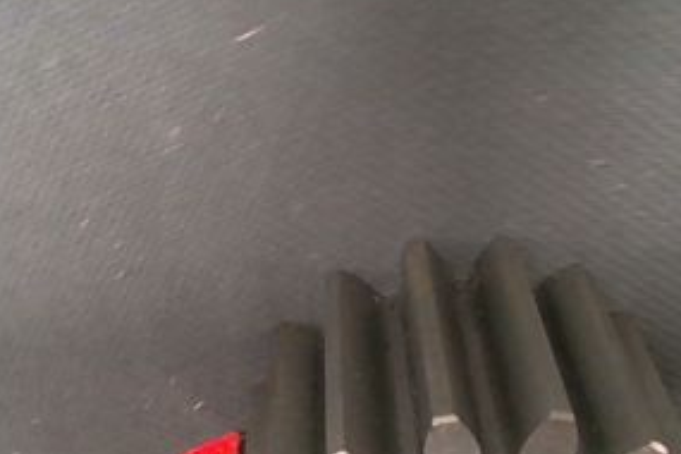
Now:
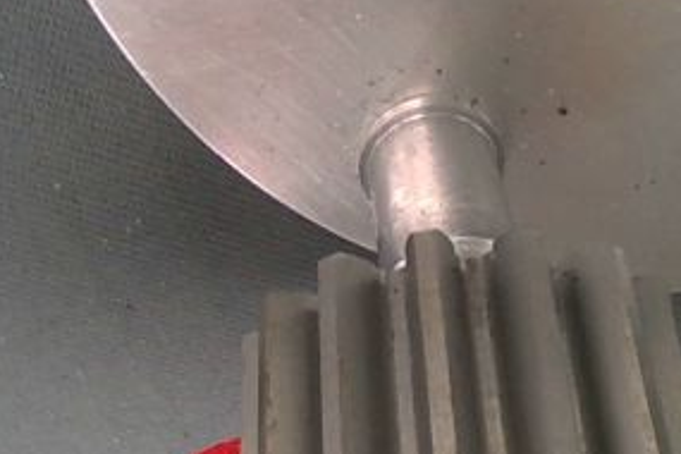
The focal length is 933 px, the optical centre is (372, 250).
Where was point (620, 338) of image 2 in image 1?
moved
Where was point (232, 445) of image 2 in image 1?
on the gripper
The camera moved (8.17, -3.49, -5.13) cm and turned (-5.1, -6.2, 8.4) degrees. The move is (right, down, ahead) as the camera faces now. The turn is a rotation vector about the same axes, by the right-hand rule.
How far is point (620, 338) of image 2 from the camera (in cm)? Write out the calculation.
Match in image 1: it moved, so can't triangulate
Depth ≈ 7.4 cm
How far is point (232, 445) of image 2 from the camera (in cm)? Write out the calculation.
Match in image 1: it moves with the camera, so can't triangulate
Depth ≈ 8.4 cm
